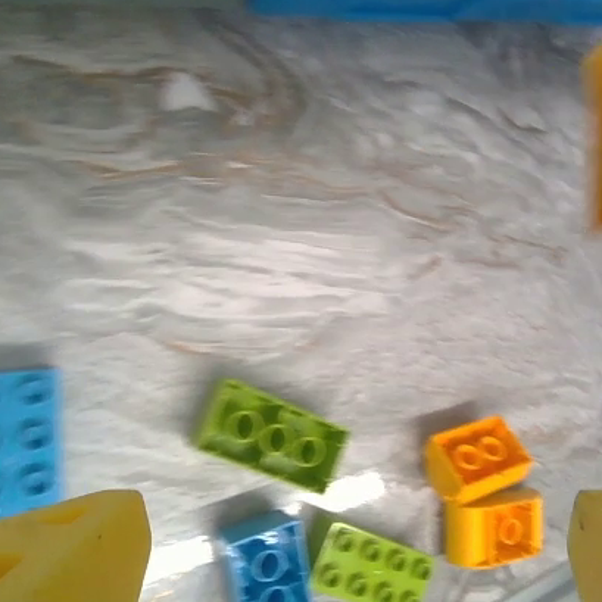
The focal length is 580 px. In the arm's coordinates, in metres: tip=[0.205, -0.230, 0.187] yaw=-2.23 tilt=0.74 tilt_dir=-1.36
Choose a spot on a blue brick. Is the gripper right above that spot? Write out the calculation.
Blue brick: at (8, 411)
Where the gripper would land: (151, 422)
Error right in the image ≈ -0.052 m
Error up in the image ≈ 0.009 m
Image right, in the arm's axes = (cos(yaw), sin(yaw)) = (cos(-2.23), sin(-2.23)) = (-0.612, -0.790)
Image up, in the arm's axes = (-sin(yaw), cos(yaw)) = (0.790, -0.612)
Move = error right × image right + error up × image up = -0.052 × (-0.612, -0.790) + 0.009 × (0.790, -0.612) = (0.039, 0.036) m
Target = tip + move = (0.205, -0.230) + (0.039, 0.036) = (0.244, -0.194) m
Distance to move = √(0.039² + 0.036²) = 0.053 m
Lined up (within 0.02 m)? 0.053 ≥ 0.02, so no
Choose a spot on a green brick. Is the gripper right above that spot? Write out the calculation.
Green brick: at (249, 429)
Where the gripper would land: (151, 422)
Error right in the image ≈ 0.037 m
Error up in the image ≈ -0.003 m
Image right, in the arm's axes = (cos(yaw), sin(yaw)) = (cos(-2.23), sin(-2.23)) = (-0.612, -0.790)
Image up, in the arm's axes = (-sin(yaw), cos(yaw)) = (0.790, -0.612)
Move = error right × image right + error up × image up = 0.037 × (-0.612, -0.790) + (-0.003) × (0.790, -0.612) = (-0.025, -0.027) m
Target = tip + move = (0.205, -0.230) + (-0.025, -0.027) = (0.180, -0.257) m
Distance to move = √((-0.025)² + (-0.027)²) = 0.037 m
Lined up (within 0.02 m)? 0.037 ≥ 0.02, so no
